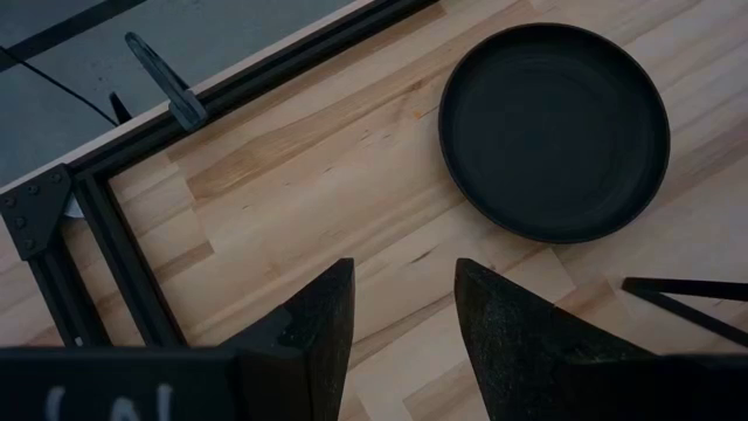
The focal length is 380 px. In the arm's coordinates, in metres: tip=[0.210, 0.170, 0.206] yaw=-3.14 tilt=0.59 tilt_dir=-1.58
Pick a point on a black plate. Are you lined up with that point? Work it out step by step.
Black plate: pixel (554, 132)
Going straight down, the gripper lands at: (387, 298)
Offset right in the image ≈ 0.150 m
Offset up in the image ≈ 0.144 m
Image right, in the arm's axes = (cos(yaw), sin(yaw)) = (cos(-3.14), sin(-3.14)) = (-1.000, -0.002)
Image up, in the arm's axes = (-sin(yaw), cos(yaw)) = (0.002, -1.000)
Move = offset right × image right + offset up × image up = 0.150 × (-1.000, -0.002) + 0.144 × (0.002, -1.000) = (-0.150, -0.144) m
Goal = tip + move = (0.210, 0.170) + (-0.150, -0.144) = (0.060, 0.026) m
Length of the move = √((-0.150)² + (-0.144)²) = 0.208 m
Lined up (within 0.02 m)? 0.208 ≥ 0.02, so no
